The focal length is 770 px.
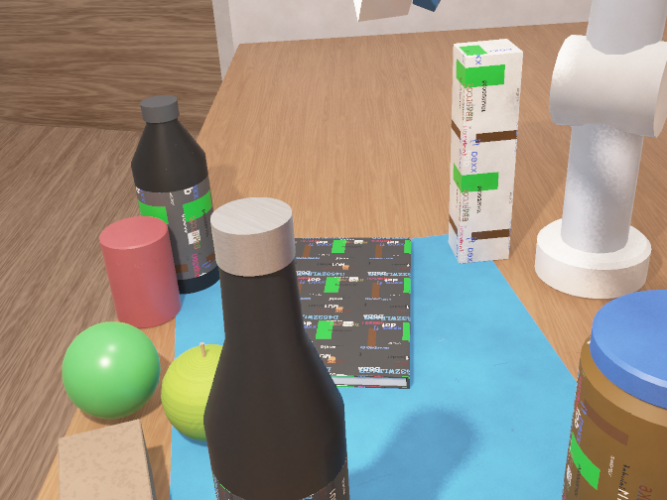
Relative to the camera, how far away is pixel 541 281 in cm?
66.0

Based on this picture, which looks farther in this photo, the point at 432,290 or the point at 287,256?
the point at 432,290

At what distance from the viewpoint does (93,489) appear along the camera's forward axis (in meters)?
0.412

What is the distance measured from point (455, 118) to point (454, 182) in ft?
0.188

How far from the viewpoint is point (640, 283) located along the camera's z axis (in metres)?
0.633

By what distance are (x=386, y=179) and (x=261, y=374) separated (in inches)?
23.06

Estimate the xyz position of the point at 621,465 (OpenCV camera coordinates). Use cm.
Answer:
(13.5, 10.1, 36.7)

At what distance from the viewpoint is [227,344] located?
0.978 ft

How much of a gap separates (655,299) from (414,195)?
17.22 inches

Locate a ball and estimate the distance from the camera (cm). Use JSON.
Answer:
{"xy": [110, 370], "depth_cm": 49.3}

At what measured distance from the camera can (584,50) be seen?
0.568m

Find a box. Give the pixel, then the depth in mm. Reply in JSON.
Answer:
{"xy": [483, 148], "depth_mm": 636}

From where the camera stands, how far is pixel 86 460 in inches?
16.99

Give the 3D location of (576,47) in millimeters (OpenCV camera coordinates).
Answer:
(177, -149, 572)

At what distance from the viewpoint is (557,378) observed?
0.547 meters

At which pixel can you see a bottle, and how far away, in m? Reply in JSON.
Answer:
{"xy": [177, 191], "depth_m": 0.620}

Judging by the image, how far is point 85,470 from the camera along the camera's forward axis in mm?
425

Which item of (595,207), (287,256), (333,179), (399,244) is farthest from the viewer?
(333,179)

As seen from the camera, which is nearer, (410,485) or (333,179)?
(410,485)

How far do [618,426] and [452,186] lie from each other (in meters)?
0.354

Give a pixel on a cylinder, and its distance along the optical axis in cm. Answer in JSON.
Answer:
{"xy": [141, 271], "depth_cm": 59.7}
